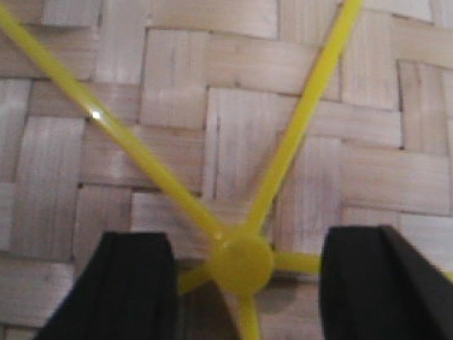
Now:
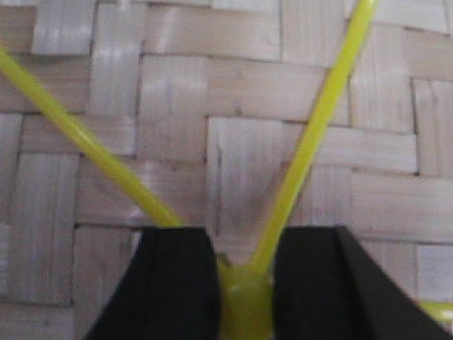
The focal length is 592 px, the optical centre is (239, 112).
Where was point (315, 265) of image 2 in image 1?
on the gripper
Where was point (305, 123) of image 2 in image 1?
moved
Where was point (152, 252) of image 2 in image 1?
on the gripper
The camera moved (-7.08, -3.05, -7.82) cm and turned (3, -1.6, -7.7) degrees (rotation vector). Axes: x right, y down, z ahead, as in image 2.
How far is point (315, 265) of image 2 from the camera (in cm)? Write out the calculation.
In image 1: it moves with the camera, so can't triangulate
Depth: about 10.4 cm
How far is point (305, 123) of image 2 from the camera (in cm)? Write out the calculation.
In image 1: it moved, so can't triangulate
Depth: about 13.9 cm
